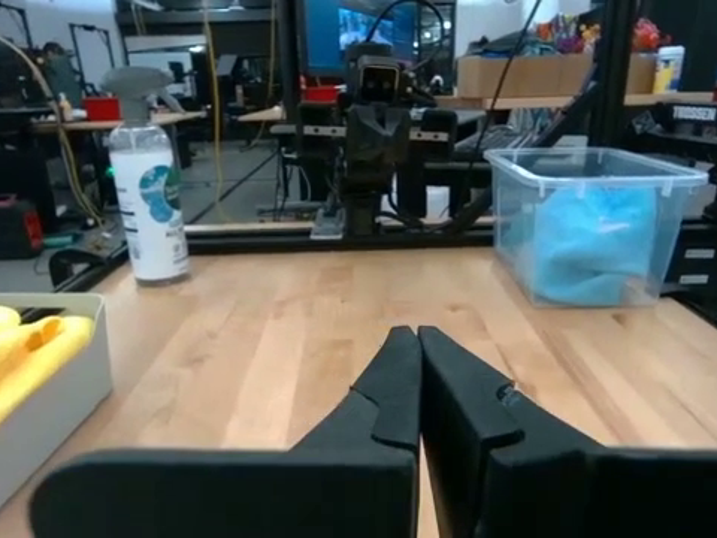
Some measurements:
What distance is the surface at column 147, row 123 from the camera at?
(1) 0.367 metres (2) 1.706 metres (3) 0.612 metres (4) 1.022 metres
(3) 0.612 metres
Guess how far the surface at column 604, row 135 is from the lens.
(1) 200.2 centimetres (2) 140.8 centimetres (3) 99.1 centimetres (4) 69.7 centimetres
(4) 69.7 centimetres
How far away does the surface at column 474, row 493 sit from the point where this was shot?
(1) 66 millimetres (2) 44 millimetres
(1) 66 millimetres
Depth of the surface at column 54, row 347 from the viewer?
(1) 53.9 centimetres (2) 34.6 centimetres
(2) 34.6 centimetres
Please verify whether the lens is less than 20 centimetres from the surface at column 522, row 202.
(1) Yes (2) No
(2) No
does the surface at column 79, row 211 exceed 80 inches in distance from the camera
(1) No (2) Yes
(2) Yes
